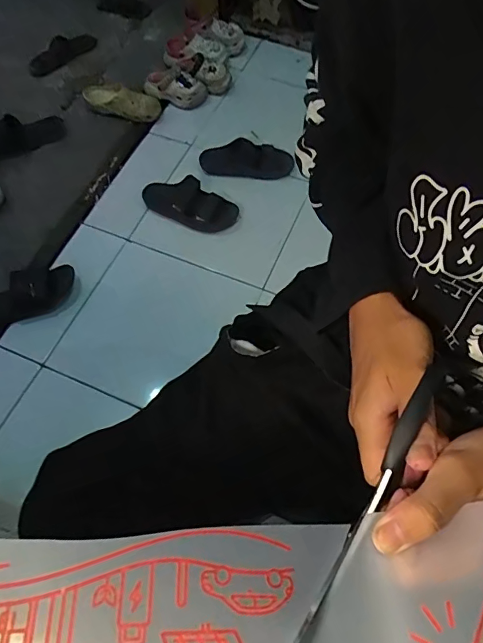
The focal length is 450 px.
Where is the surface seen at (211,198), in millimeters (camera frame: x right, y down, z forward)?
(-83, -340, 1252)

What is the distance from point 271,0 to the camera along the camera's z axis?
1495 mm

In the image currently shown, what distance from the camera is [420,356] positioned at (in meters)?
0.27

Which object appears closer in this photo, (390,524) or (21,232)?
(390,524)

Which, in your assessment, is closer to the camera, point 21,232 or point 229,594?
point 229,594

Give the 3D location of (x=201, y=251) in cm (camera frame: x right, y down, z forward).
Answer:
(-11.5, -20.0, 129.0)

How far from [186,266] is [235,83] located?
680 millimetres

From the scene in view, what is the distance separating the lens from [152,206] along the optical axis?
1262 mm

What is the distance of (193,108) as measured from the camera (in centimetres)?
148.0

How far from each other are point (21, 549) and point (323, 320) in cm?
27.8

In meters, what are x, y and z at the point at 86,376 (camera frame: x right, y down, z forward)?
(-0.407, 0.144, 1.193)

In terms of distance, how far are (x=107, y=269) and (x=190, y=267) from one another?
23.3 centimetres

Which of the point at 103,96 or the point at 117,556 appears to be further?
the point at 103,96

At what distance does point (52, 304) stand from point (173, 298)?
338mm

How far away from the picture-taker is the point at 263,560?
0.24 metres

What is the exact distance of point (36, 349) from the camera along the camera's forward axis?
1130mm

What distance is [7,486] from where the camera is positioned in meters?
1.04

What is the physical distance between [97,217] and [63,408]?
1.812 feet

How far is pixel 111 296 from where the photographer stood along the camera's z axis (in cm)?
124.5

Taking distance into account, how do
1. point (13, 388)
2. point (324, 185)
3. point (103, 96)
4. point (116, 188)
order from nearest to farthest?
1. point (324, 185)
2. point (13, 388)
3. point (116, 188)
4. point (103, 96)

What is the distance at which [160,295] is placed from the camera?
133.0cm

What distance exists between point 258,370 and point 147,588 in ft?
0.73

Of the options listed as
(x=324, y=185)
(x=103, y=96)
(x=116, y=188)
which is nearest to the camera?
(x=324, y=185)
